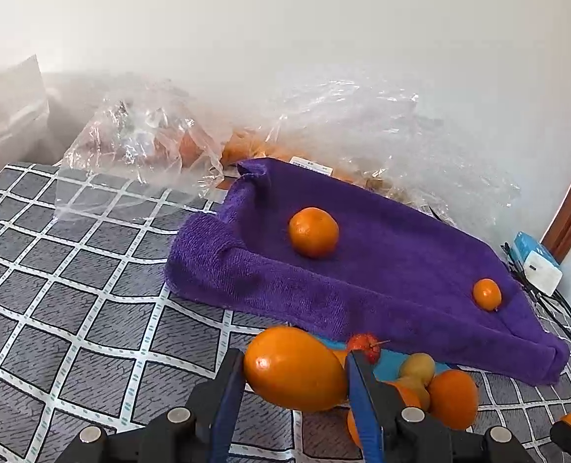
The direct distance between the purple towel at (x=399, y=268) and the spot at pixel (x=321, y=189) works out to 128 mm.
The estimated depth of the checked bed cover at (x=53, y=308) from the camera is 140 mm.
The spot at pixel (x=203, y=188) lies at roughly 259 mm from the camera.
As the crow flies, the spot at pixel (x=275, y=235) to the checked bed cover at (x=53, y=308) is 190 mm.
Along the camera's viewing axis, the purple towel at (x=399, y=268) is 287 mm out.
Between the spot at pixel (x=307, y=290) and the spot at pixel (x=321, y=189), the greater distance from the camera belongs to the spot at pixel (x=321, y=189).
